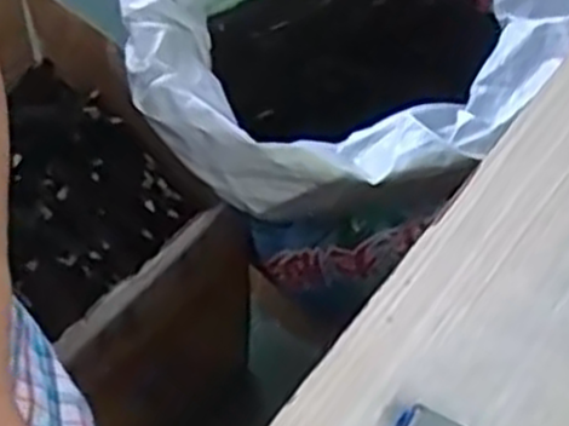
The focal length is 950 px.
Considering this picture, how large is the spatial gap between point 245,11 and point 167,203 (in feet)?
0.770

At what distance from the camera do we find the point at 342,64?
92.0 centimetres

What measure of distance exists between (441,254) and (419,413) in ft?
0.279

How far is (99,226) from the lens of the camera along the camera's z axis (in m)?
0.881

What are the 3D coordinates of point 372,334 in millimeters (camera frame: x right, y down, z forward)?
(38, 52, 414)

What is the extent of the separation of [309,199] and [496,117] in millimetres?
138

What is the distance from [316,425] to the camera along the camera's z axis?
15.44 inches

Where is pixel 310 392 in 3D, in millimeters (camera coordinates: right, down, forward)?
(11, 75, 399)

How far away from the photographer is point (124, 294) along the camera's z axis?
0.720 metres

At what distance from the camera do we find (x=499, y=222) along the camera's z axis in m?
0.448

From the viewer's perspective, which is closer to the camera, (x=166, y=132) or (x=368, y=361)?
(x=368, y=361)

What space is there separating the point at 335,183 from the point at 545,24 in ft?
0.617

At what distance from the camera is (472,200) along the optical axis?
17.97 inches

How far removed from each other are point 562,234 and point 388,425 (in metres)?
0.126

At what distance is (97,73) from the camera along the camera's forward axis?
904mm

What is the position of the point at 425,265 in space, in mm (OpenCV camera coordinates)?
(64, 24, 433)

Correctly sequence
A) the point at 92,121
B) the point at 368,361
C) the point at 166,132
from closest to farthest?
the point at 368,361, the point at 166,132, the point at 92,121

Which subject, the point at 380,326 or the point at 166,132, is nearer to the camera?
the point at 380,326

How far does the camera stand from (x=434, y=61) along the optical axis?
0.928 meters

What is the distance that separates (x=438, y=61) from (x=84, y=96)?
34.6cm

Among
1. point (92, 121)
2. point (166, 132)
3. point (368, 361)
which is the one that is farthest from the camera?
point (92, 121)

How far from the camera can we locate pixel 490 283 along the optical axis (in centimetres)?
43.1
